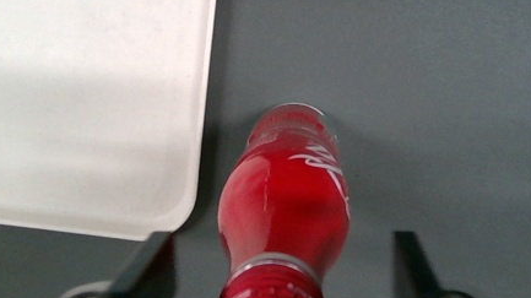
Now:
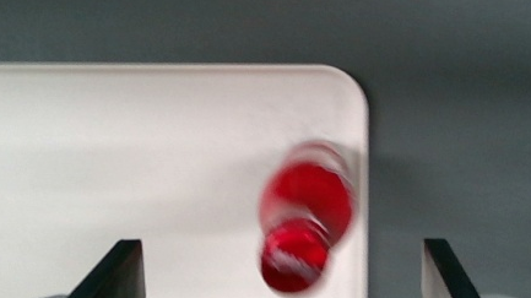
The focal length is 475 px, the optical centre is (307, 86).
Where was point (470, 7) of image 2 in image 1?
out of view
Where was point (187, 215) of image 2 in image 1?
out of view
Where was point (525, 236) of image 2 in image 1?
[419, 45]
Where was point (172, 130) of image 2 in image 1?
out of view
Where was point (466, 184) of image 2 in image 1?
out of view
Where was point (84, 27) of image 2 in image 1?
out of view
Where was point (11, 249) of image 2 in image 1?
out of view
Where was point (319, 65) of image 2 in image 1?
out of view
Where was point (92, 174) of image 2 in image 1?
out of view
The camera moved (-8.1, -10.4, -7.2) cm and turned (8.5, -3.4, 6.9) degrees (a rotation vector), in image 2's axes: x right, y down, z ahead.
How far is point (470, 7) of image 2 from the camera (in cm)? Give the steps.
Match in image 1: out of view, so can't triangulate
Estimated depth ≈ 35.7 cm
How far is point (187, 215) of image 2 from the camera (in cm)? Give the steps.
Match in image 1: out of view, so can't triangulate
Estimated depth ≈ 36.1 cm
